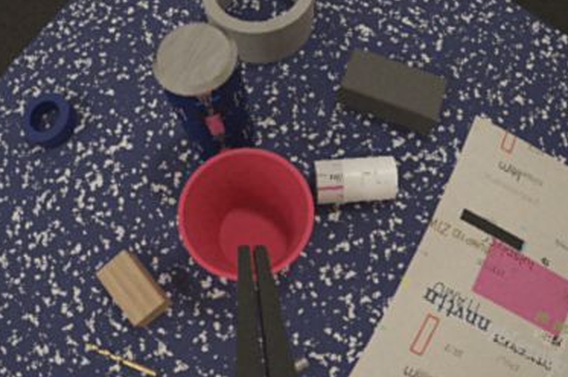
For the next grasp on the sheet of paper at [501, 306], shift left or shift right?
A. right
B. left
A
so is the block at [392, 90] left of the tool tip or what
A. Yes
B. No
B
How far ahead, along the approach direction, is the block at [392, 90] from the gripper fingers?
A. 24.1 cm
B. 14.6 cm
A
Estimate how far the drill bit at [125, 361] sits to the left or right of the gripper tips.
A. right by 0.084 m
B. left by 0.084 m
B
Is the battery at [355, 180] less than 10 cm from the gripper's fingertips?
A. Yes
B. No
B
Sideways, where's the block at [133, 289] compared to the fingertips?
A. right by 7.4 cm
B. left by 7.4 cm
B
